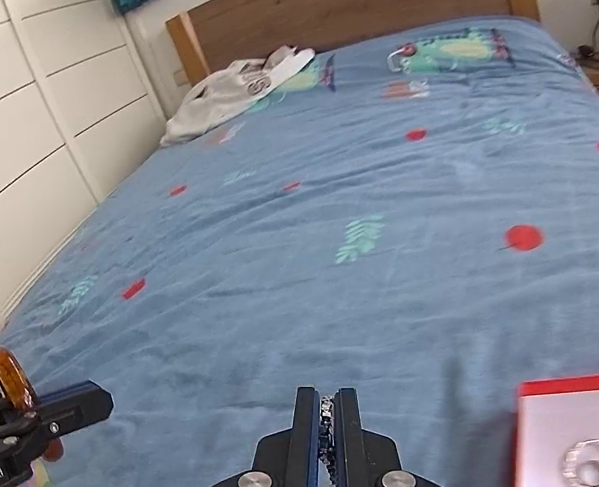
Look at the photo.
Q: What's the depth to the spot at pixel x=594, y=390?
A: 22 cm
Q: Say the depth of the spot at pixel x=4, y=297.
A: 113 cm
Q: How far off is the spot at pixel x=185, y=228 from whoever took this picture?
A: 73 cm
Q: By what amount is the spot at pixel x=593, y=264 deeper than the spot at pixel x=531, y=439?
A: 10 cm
Q: Which is closer to where the photo was taken from, the spot at pixel x=115, y=299 or the spot at pixel x=255, y=194?
A: The spot at pixel x=115, y=299
